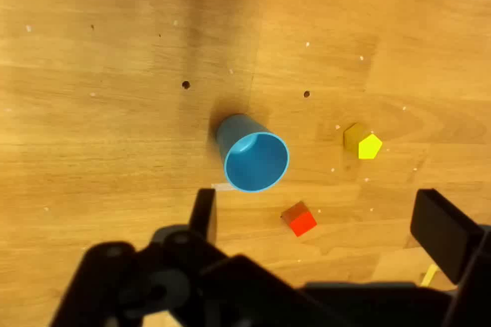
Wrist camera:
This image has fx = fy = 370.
The object referred to as the yellow cube is roughly 0.055 m long.
The span of the yellow cube from edge to edge is 0.039 m.
The distance from the camera to the cup is 0.486 m.
